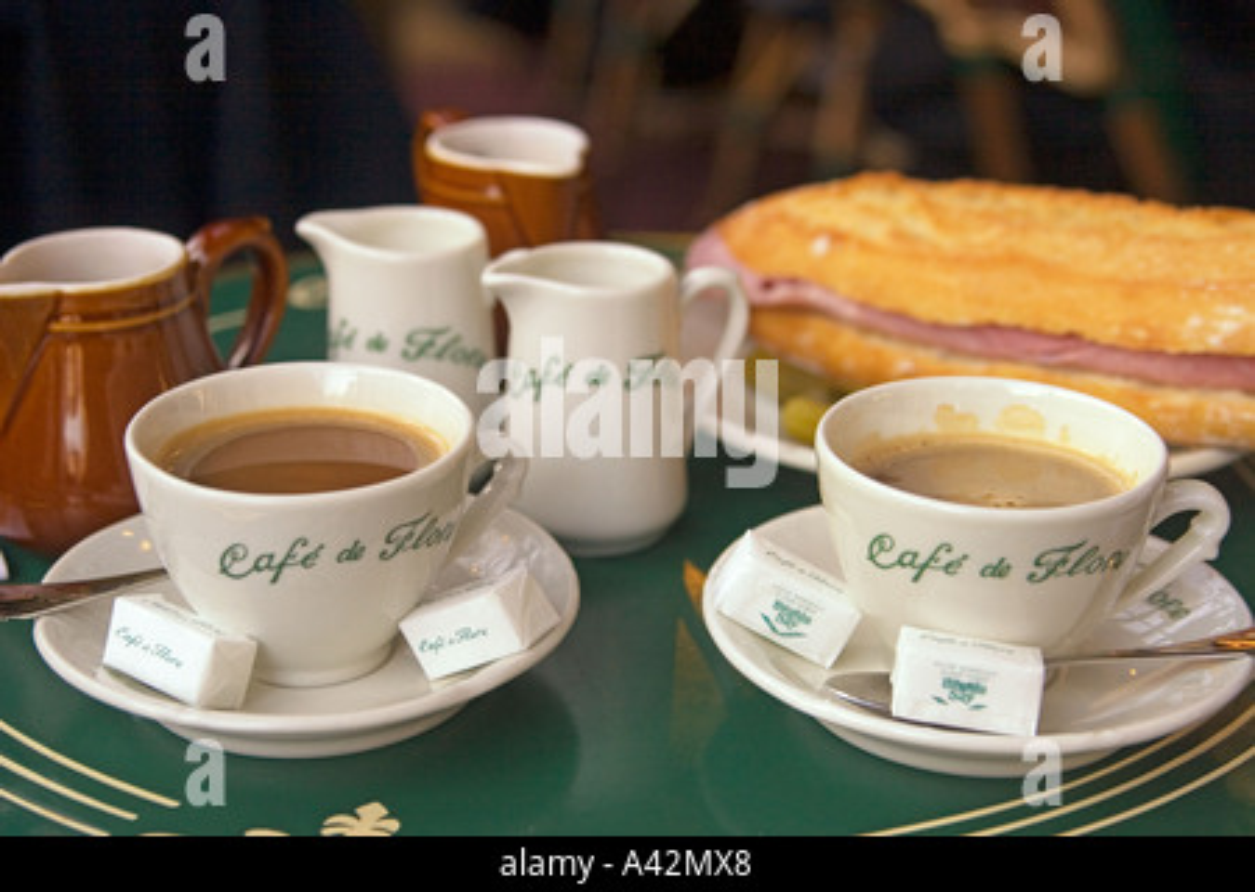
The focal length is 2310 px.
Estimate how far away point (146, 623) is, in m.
0.60
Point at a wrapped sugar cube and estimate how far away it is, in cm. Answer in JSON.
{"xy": [966, 681], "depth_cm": 58.3}
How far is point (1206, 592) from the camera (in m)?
0.66
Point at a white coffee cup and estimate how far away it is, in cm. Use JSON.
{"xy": [1005, 542], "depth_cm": 58.1}
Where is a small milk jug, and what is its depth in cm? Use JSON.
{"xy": [601, 386], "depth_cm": 69.5}
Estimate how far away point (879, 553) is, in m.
0.60
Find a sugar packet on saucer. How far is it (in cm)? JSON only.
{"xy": [478, 623], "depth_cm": 60.7}
